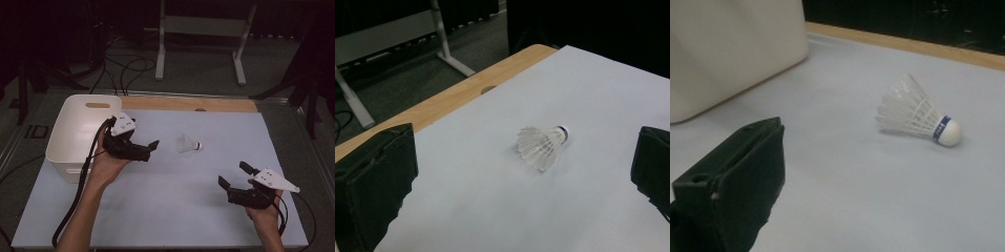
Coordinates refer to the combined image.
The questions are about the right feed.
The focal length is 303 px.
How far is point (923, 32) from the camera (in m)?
1.774
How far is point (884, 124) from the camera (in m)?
0.309
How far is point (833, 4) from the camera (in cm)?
164.5
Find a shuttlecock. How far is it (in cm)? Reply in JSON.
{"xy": [918, 116], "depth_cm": 29.1}
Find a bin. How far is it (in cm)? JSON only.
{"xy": [690, 28], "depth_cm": 32.1}
